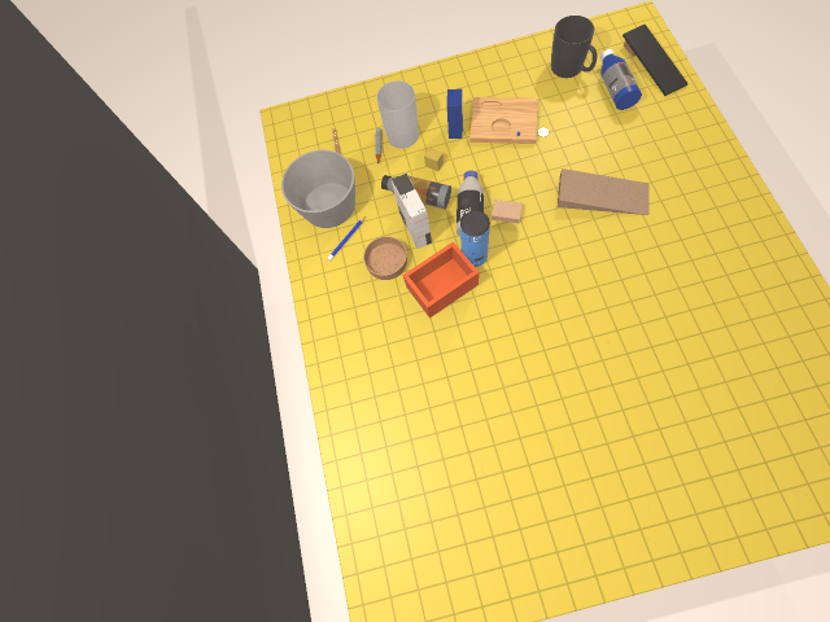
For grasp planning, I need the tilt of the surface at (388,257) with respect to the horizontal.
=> 0 degrees
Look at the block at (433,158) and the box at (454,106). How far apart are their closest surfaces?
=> 6.3 cm
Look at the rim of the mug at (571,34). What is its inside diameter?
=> 8.0 cm
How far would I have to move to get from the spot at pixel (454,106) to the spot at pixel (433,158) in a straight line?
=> 11.0 cm
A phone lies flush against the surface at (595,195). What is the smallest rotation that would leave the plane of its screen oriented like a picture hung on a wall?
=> 81 degrees
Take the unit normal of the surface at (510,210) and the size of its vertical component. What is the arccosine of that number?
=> 1 degree
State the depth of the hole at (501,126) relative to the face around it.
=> 0.7 cm
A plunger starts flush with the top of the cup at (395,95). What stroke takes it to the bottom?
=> 12.0 cm
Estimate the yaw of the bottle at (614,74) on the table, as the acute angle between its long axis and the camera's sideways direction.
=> 78 degrees
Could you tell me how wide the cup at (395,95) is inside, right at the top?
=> 7.6 cm
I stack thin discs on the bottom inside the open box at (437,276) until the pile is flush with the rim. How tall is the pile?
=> 5.1 cm
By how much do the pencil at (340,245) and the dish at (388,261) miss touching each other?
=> 5.5 cm
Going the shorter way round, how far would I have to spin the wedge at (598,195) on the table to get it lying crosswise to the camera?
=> 10 degrees
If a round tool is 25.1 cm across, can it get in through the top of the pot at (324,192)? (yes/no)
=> no
